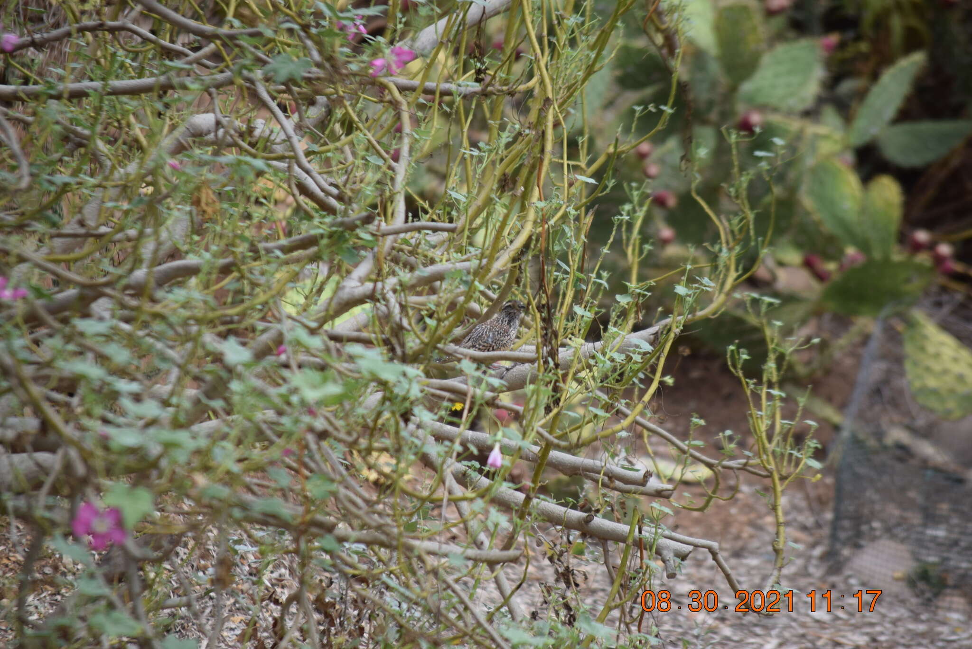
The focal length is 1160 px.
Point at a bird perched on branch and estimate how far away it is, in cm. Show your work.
Location: (496, 329)
Edge pixels: (468, 349), (526, 306)
Apparent size = sqrt((526 - 468)**2 + (349 - 306)**2) = 72 px
Real size ~ 11.5 cm
Distance from the camera = focal length * real size / apparent size = 1160 * 11.5 / 72 = 185.3 cm
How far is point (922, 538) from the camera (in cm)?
251.2
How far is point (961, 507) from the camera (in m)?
2.521
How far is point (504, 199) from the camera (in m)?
1.607
